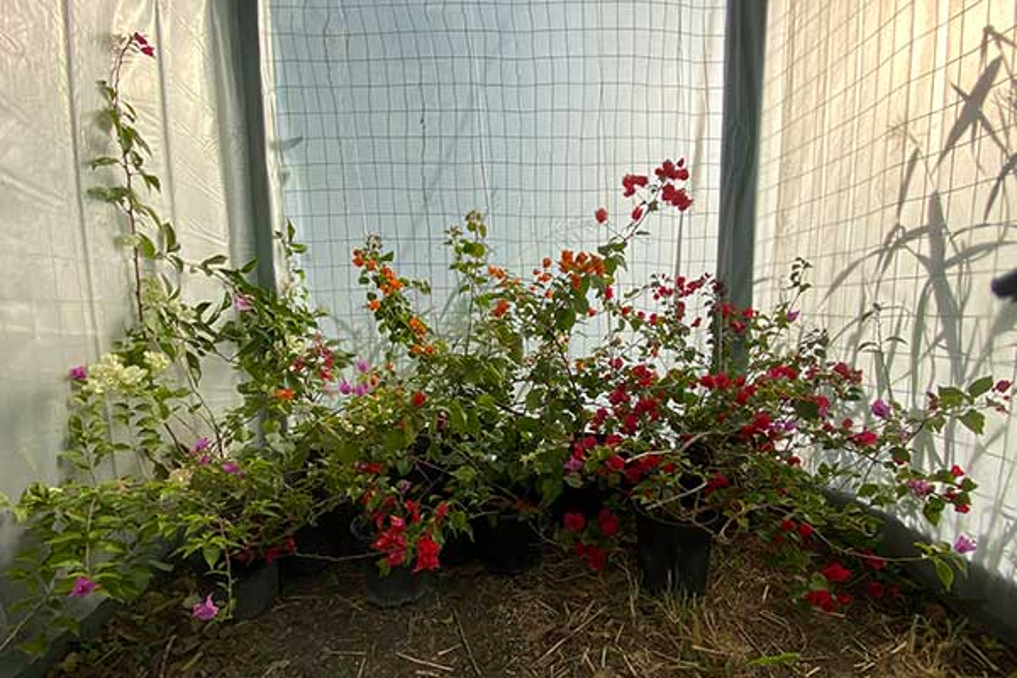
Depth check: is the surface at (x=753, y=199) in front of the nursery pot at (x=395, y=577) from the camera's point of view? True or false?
False

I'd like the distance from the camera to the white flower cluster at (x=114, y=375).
1.41 meters

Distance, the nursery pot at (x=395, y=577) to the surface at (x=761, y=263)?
1.85 meters

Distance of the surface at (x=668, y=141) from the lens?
2.21 meters

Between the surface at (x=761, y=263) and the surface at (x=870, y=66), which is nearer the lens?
The surface at (x=870, y=66)

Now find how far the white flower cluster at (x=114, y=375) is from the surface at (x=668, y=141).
2.05 meters

